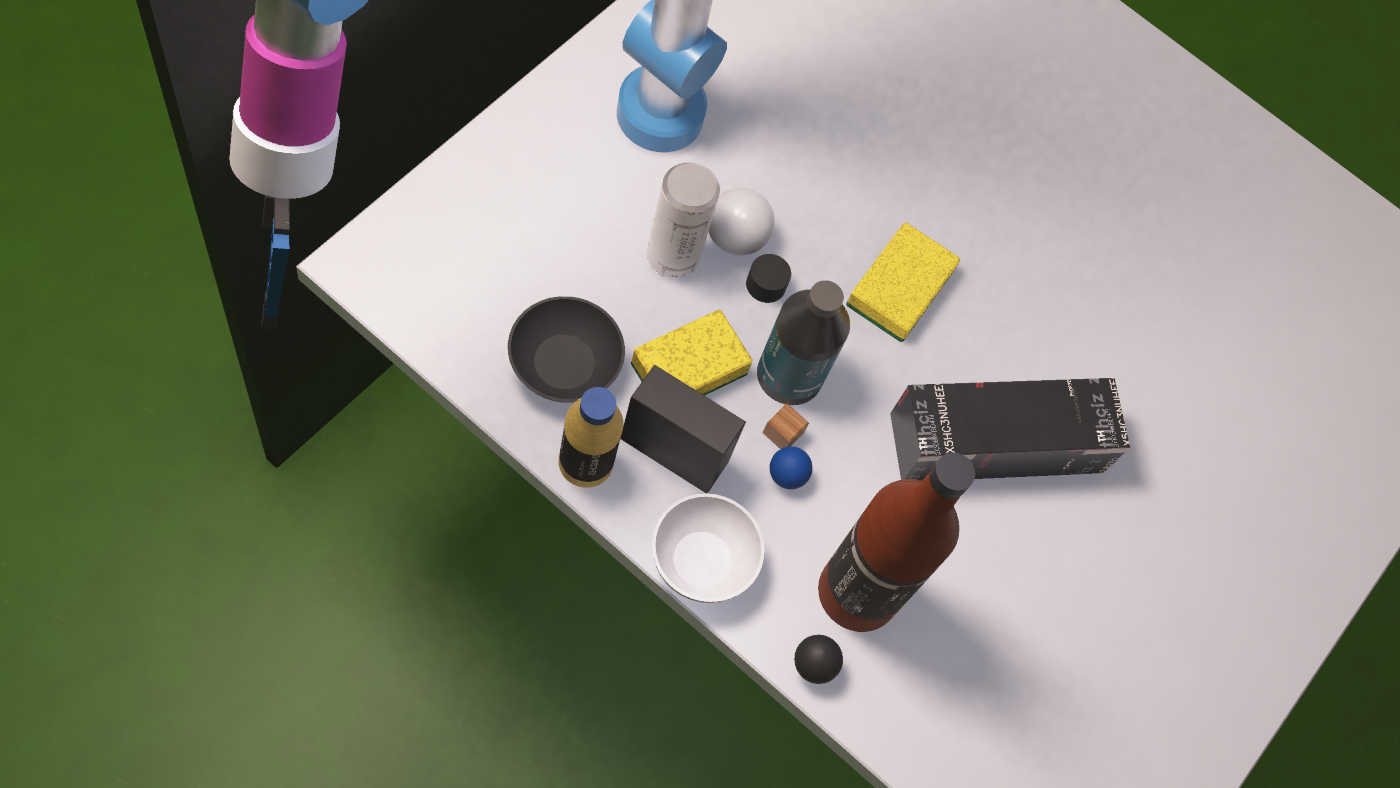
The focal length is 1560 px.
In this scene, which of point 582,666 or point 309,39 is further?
point 582,666

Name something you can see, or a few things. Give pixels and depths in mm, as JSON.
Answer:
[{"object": "bowl", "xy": [707, 548], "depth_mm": 1414}]

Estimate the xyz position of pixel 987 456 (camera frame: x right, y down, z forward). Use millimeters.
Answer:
(264, 57, 1431)

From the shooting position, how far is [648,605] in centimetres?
212.6

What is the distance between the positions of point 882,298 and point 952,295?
8.8 centimetres

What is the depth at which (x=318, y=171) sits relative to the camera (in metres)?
1.041

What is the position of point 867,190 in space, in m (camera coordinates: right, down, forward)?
(0.172, -0.209, 1.603)

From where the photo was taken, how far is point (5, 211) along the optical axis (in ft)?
7.305

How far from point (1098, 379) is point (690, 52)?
49.1 centimetres

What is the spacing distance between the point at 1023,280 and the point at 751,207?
300mm

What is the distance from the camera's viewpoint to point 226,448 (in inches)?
83.87

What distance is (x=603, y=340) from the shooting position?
4.834 feet

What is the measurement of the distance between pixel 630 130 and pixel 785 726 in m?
0.897

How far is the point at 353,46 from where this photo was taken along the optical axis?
1.524m

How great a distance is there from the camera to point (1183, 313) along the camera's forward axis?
1.597 m

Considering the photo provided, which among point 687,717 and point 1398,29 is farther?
point 1398,29

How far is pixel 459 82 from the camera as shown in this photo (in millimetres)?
1768

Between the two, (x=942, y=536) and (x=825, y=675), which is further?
(x=825, y=675)
